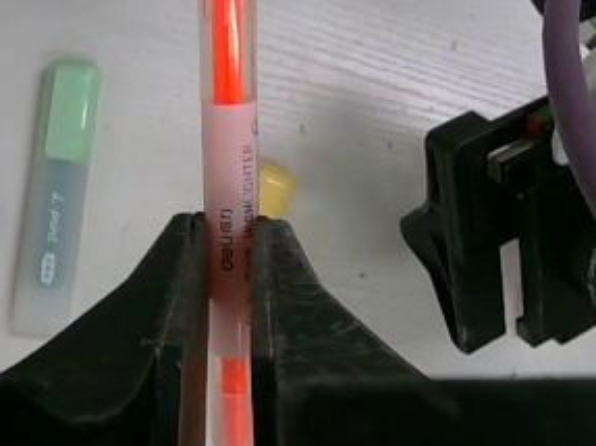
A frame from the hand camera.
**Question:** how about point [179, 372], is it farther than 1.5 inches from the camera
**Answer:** Yes.

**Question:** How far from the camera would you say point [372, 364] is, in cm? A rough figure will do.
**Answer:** 9 centimetres.

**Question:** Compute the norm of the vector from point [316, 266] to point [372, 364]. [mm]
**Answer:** 295 millimetres.

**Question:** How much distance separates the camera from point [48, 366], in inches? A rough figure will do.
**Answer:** 3 inches.

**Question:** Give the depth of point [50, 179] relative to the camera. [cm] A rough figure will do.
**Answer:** 34 centimetres.

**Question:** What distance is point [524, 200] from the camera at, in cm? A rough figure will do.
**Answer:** 27 centimetres.

